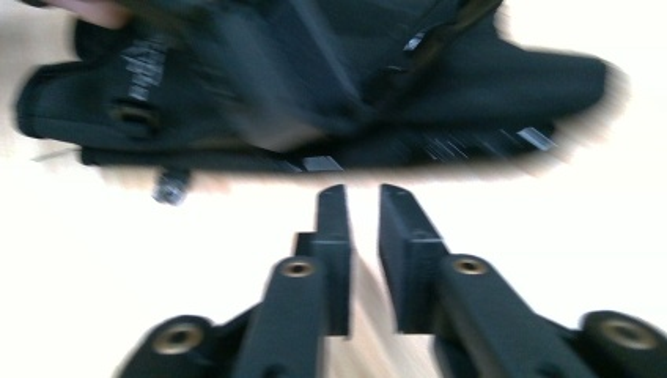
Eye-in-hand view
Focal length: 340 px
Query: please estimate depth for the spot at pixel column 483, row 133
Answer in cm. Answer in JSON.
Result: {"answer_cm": 14.8}
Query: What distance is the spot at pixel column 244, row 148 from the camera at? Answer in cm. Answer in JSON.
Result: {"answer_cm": 15.3}
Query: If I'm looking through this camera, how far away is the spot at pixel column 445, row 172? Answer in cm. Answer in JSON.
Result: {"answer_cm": 14.5}
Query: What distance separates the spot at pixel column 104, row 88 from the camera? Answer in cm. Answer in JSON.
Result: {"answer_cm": 16.5}
